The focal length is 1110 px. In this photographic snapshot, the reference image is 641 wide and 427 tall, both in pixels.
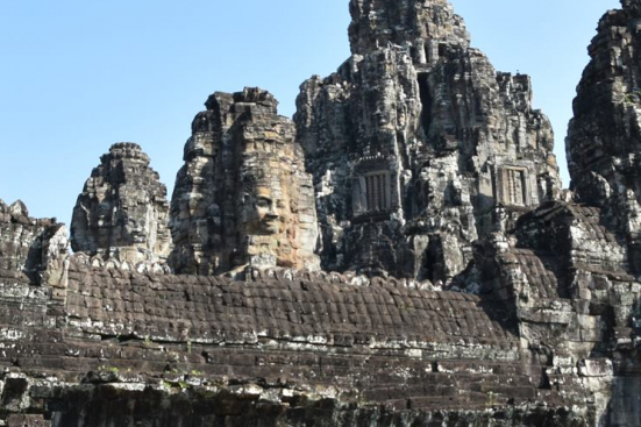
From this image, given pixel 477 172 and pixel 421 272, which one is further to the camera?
pixel 477 172

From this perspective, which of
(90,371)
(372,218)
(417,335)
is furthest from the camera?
(372,218)

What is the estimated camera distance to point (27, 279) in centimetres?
1484

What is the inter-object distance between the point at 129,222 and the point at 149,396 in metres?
27.1

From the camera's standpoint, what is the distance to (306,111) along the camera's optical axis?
63.8m

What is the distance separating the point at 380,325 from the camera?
1751 cm

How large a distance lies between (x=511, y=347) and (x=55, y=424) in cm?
789

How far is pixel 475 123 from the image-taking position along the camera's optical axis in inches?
2347

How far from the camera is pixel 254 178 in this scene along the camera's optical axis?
91.0 feet

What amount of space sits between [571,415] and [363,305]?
3707mm

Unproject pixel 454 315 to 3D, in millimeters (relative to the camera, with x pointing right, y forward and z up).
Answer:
(2219, 18446, -1698)

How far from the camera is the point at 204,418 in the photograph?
14.6 m

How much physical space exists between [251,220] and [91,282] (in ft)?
38.2

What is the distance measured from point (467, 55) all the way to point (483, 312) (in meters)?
44.5

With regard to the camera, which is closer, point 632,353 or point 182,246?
point 632,353

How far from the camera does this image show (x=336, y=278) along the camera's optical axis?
1846 cm

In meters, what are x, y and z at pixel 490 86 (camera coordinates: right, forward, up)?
(9.27, 60.76, 6.91)

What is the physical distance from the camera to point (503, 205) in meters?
57.2

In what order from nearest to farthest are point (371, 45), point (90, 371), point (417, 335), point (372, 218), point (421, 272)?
point (90, 371)
point (417, 335)
point (421, 272)
point (372, 218)
point (371, 45)

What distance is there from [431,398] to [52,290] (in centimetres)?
575

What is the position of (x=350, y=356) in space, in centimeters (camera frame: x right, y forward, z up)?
(46, 1677, -216)

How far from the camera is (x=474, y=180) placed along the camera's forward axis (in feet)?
191
